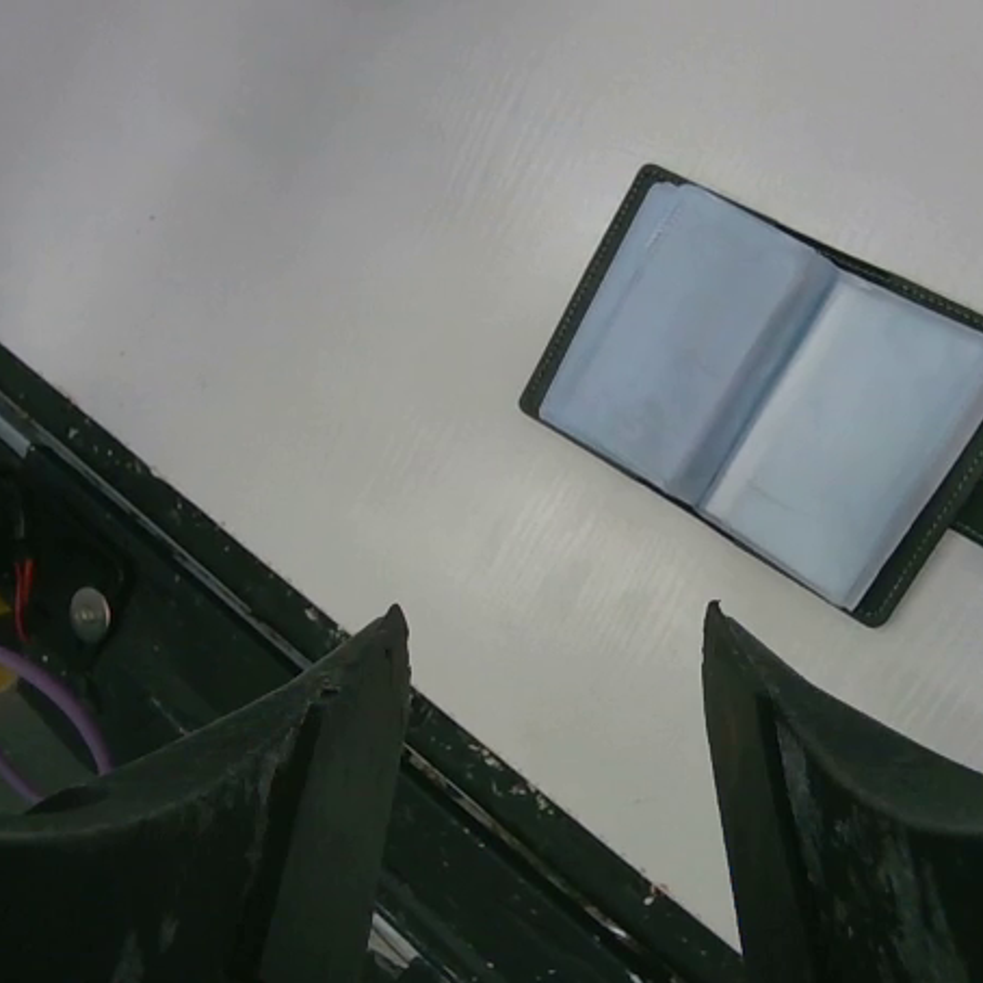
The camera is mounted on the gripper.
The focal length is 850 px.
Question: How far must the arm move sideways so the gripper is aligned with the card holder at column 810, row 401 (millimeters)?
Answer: Right: 82 millimeters

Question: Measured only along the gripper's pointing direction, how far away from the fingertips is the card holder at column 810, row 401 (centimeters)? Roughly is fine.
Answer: Roughly 13 centimeters

